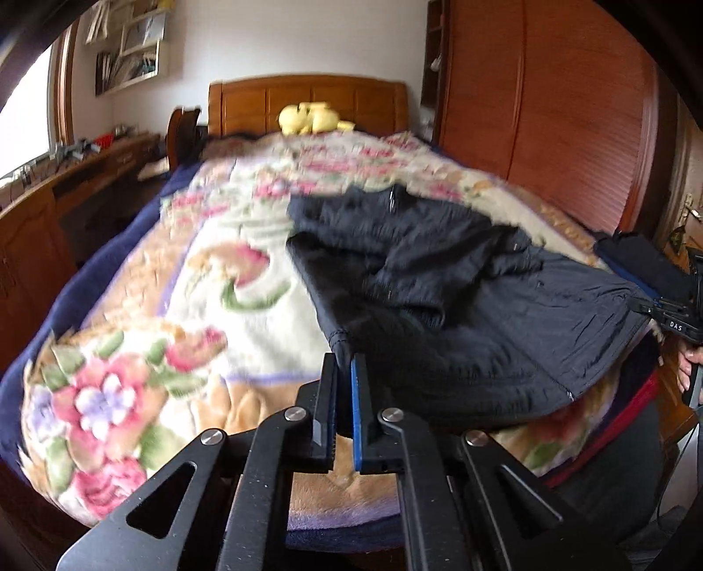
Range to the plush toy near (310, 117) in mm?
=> 1329 mm
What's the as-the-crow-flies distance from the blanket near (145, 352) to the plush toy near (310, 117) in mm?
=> 1533 mm
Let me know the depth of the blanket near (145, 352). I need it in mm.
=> 262 mm
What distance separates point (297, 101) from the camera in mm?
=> 1405 mm
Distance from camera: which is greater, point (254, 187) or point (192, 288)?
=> point (254, 187)
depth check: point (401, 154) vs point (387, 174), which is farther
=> point (401, 154)
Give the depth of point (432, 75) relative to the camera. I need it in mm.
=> 1344 mm
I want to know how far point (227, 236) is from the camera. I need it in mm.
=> 497 mm
